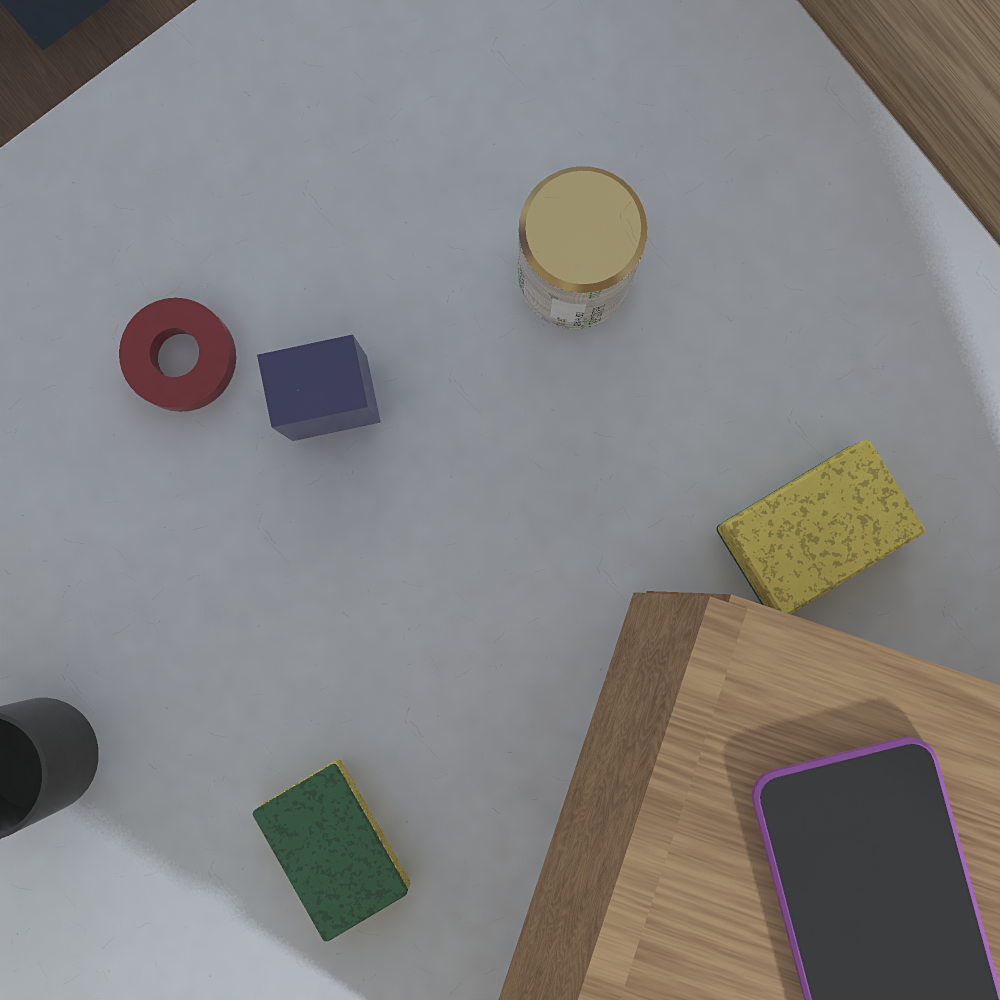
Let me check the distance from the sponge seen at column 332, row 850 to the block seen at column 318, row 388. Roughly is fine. 285 millimetres.
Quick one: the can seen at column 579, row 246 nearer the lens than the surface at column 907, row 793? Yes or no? No.
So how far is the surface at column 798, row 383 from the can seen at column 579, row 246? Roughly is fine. 195 millimetres.
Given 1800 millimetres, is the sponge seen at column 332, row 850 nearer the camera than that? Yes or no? Yes.
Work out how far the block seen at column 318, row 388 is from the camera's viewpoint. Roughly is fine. 747 millimetres.
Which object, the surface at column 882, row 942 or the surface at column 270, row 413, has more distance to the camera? The surface at column 270, row 413.
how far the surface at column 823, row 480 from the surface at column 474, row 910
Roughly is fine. 349 millimetres.
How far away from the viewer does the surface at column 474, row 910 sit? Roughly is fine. 795 millimetres.
